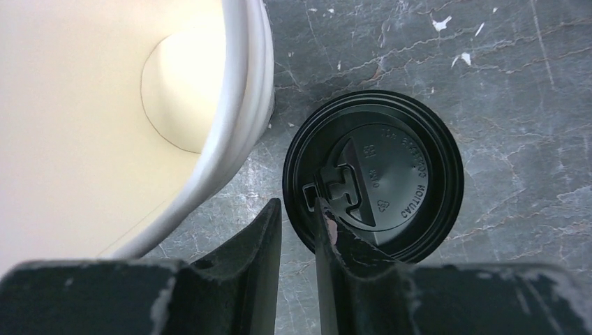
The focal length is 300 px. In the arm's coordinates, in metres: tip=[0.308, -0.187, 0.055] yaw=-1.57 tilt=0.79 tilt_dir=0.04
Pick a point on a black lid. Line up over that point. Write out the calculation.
Black lid: at (373, 158)
Going straight down, the gripper lands at: (298, 201)
Offset right in the image: about 0.040 m
Offset up in the image: about 0.022 m
Image right, in the arm's axes = (cos(yaw), sin(yaw)) = (cos(-1.57), sin(-1.57)) = (0.001, -1.000)
Image up, in the arm's axes = (-sin(yaw), cos(yaw)) = (1.000, 0.001)
Move = offset right * image right + offset up * image up = 0.040 * (0.001, -1.000) + 0.022 * (1.000, 0.001) = (0.022, -0.040) m
New position = tip + move = (0.308, -0.187) + (0.022, -0.040) = (0.330, -0.227) m
Distance to move = sqrt(0.022^2 + (-0.040)^2) = 0.046 m
Lined up before moving (within 0.02 m)? 0.046 >= 0.02, so no
